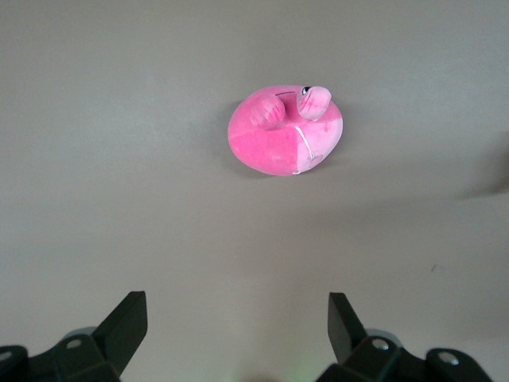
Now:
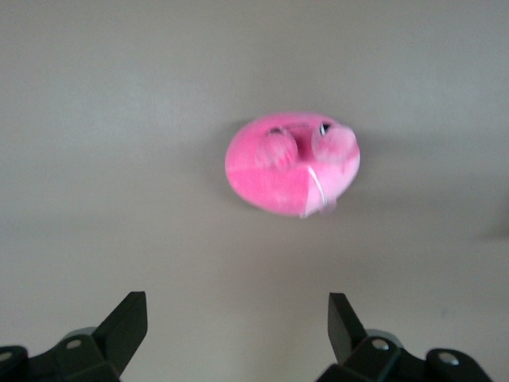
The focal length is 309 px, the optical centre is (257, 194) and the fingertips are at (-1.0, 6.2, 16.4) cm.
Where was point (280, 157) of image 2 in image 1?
[270, 112]
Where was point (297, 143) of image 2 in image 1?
[285, 105]
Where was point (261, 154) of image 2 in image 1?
[255, 114]
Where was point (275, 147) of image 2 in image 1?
[265, 104]
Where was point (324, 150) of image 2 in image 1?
[305, 106]
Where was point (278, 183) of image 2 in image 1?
[272, 142]
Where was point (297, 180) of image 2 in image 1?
[286, 137]
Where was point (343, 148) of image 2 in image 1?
[320, 102]
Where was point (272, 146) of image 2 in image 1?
[262, 104]
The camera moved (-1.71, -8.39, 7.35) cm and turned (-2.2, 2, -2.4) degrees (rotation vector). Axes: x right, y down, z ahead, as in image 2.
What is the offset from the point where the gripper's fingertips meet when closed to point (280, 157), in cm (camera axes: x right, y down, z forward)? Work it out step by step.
Same point in image 1: (270, 112)
Lens distortion: small
Corrected for the turn = (270, 112) rotated by (2.2, -2, 2.4) degrees = (263, 100)
Parallax in y = 100 - 157 = -57 px
Pixels from centre = 100 - 194 = -94 px
Depth = (focal length * move down - pixels from centre * move ahead) / parallax = (309 * (-8.39) - (-94) * 7.35) / (-57) = (-2592.51 - (-690.9)) / (-57) = -1901.61 / (-57) = 33.4 cm
Right of the camera = (x - centre x) * depth / focal length = (280 - 257) * 33.4 / 309 = 2.5 cm
Down from the camera = (y - centre y) * depth / focal length = (157 - 194) * 33.4 / 309 = -4.0 cm
Offset = (right, down, depth) - fingertips = (2.5, -4.0, 33.4) - (-1.0, 6.2, 16.4) = (3.5, -10.2, 17.0) cm
Would the fingertips close on that exact spot? no
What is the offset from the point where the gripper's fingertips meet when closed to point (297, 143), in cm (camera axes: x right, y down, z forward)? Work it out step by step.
Same point in image 1: (285, 105)
Lens distortion: small
Corrected for the turn = (285, 105) rotated by (2.2, -2, 2.4) degrees = (278, 93)
Parallax in y = 93 - 143 = -50 px
Pixels from centre = 93 - 194 = -101 px
Depth = (focal length * move down - pixels from centre * move ahead) / parallax = (309 * (-8.39) - (-101) * 7.35) / (-50) = (-2592.51 - (-742.35)) / (-50) = -1850.16 / (-50) = 37.0 cm
Right of the camera = (x - centre x) * depth / focal length = (297 - 257) * 37.0 / 309 = 4.8 cm
Down from the camera = (y - centre y) * depth / focal length = (143 - 194) * 37.0 / 309 = -6.1 cm
Offset = (right, down, depth) - fingertips = (4.8, -6.1, 37.0) - (-1.0, 6.2, 16.4) = (5.8, -12.3, 20.6) cm
Would the fingertips close on that exact spot? no
